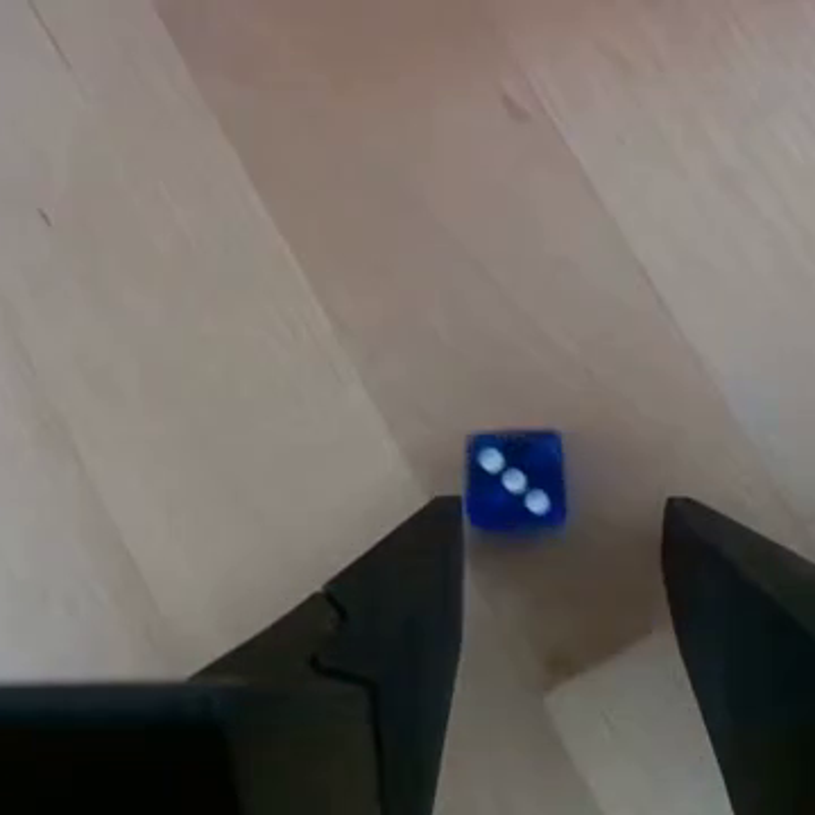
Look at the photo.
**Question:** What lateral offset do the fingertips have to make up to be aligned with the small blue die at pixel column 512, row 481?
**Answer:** Left by 0.9 centimeters.

